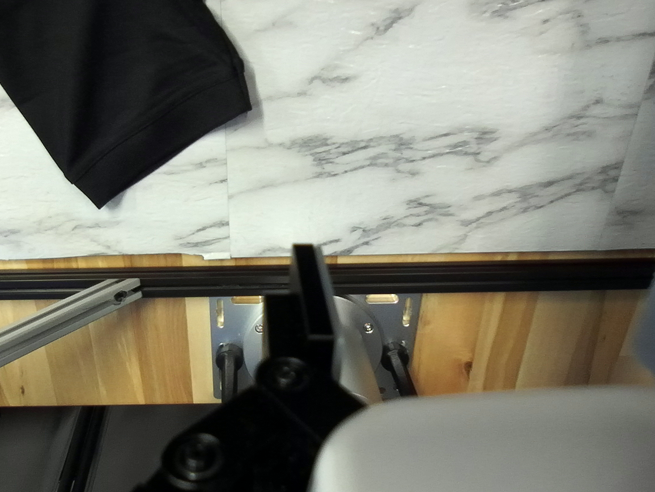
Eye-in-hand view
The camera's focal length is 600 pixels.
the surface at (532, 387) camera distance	61.3 centimeters.
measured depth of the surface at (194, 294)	50.0 centimeters.
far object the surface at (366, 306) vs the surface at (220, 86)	The surface at (366, 306).
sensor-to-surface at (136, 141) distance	43.7 centimeters.
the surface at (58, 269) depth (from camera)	48.4 centimeters.
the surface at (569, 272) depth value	53.9 centimeters.
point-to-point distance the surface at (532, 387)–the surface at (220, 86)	41.7 centimeters.
